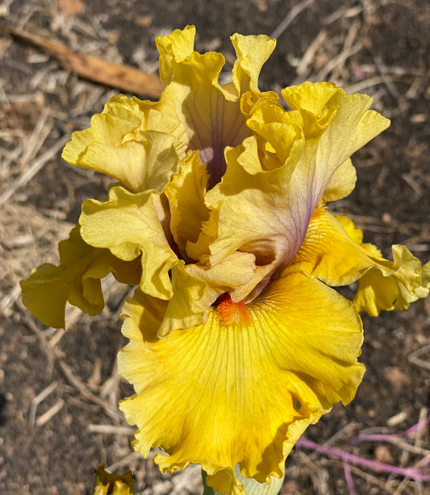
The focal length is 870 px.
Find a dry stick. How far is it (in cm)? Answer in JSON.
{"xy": [96, 67], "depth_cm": 68.2}
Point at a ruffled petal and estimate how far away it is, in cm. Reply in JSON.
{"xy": [198, 99], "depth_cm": 34.7}
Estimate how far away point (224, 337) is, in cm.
33.6
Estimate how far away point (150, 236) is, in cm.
31.4
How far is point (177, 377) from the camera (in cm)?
32.7
